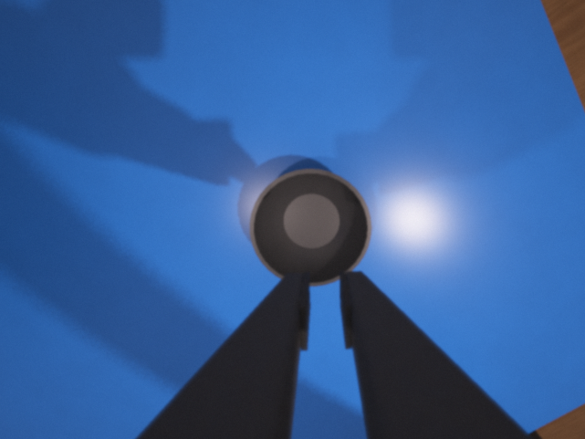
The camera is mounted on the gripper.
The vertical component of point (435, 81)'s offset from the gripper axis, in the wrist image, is 105 mm up.
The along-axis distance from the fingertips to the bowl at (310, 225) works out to 127 mm.
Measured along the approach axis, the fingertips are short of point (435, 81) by 133 mm.
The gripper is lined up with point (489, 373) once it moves 170 mm right and 167 mm down.
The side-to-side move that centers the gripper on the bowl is 10 mm left.
